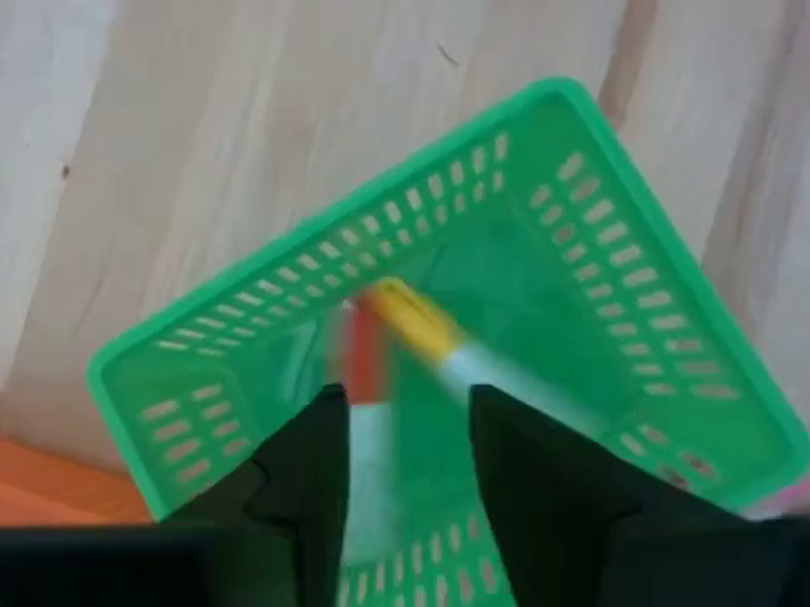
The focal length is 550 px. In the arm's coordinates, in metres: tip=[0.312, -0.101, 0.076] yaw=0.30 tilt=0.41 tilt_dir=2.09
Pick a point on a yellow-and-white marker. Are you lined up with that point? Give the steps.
Yellow-and-white marker: at (442, 344)
Where the gripper would land: (406, 374)
Gap right in the picture ≈ 0.011 m
Gap up in the picture ≈ 0.010 m
Picture right, in the arm's axes = (cos(yaw), sin(yaw)) = (cos(0.30), sin(0.30)) = (0.955, 0.296)
Picture up, in the arm's axes = (-sin(yaw), cos(yaw)) = (-0.296, 0.955)
Move = gap right × picture right + gap up × picture up = 0.011 × (0.955, 0.296) + 0.010 × (-0.296, 0.955) = (0.008, 0.013) m
Goal = tip + move = (0.312, -0.101) + (0.008, 0.013) = (0.320, -0.088) m
Length of the move = √(0.008² + 0.013²) = 0.015 m
Lined up (within 0.02 m)? 0.015 < 0.02, so yes
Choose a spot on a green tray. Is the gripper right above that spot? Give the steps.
Green tray: at (655, 344)
Where the gripper would land: (406, 374)
Gap right in the picture ≈ 0.073 m
Gap up in the picture ≈ 0.010 m
Picture right, in the arm's axes = (cos(yaw), sin(yaw)) = (cos(0.30), sin(0.30)) = (0.955, 0.296)
Picture up, in the arm's axes = (-sin(yaw), cos(yaw)) = (-0.296, 0.955)
Move = gap right × picture right + gap up × picture up = 0.073 × (0.955, 0.296) + 0.010 × (-0.296, 0.955) = (0.067, 0.031) m
Goal = tip + move = (0.312, -0.101) + (0.067, 0.031) = (0.379, -0.070) m
Length of the move = √(0.067² + 0.031²) = 0.074 m
Lined up (within 0.02 m)? 0.074 ≥ 0.02, so no
